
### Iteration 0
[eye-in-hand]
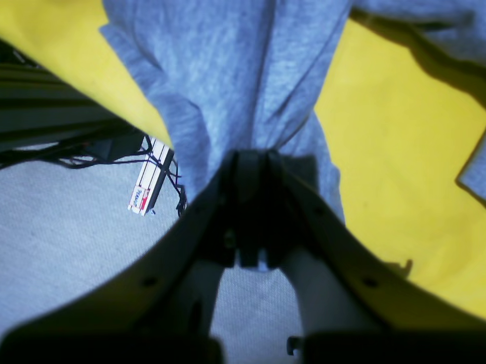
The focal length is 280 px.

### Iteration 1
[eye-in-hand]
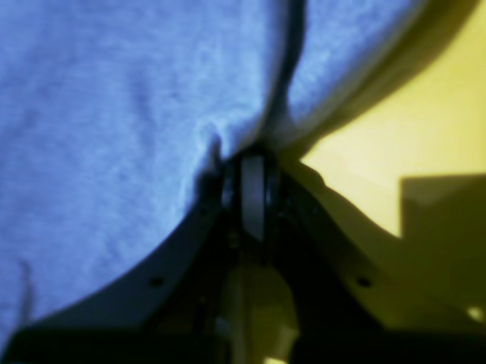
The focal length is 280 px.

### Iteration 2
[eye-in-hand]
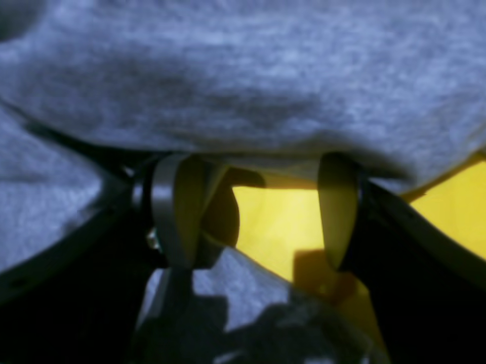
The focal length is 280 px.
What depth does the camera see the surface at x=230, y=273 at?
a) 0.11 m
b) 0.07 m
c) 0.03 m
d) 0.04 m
a
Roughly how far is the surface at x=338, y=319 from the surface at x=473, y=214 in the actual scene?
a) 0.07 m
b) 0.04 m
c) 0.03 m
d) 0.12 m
a
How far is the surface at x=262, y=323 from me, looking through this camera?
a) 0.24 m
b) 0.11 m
b
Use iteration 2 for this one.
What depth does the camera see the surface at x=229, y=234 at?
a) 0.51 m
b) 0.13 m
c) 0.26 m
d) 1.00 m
b
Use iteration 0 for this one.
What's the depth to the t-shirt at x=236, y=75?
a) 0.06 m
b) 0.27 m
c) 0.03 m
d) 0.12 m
d
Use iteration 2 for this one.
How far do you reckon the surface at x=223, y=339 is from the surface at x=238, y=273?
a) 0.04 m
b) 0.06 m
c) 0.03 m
c
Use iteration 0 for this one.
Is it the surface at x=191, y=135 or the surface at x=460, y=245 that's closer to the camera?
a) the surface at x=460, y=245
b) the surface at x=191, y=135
b
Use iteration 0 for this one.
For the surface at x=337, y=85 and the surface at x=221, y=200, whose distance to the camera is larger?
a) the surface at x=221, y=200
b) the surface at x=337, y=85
b
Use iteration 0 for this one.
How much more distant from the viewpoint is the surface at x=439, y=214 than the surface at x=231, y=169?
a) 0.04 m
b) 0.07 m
b
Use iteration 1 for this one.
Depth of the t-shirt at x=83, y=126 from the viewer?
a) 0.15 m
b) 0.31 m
a
